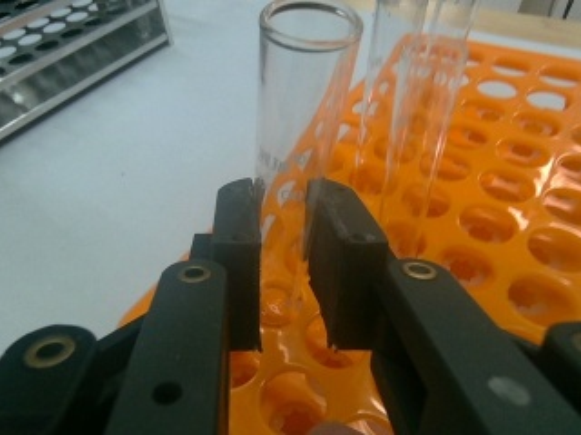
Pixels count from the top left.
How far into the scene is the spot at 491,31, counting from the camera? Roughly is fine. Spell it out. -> fifteen inches
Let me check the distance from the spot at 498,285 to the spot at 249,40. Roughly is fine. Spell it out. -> twelve inches
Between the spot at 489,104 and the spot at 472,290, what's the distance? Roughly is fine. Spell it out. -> four inches
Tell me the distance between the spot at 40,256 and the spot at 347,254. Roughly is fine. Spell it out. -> eight inches
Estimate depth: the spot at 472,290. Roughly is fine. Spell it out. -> five inches
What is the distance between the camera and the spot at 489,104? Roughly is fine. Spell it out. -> eight inches
